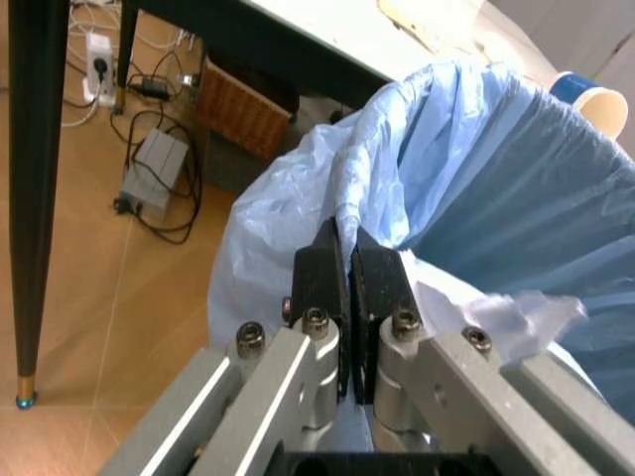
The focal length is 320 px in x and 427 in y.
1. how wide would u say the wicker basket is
17.5 cm
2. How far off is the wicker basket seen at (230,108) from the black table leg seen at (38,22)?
77.3 cm
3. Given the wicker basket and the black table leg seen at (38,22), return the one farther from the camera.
the wicker basket
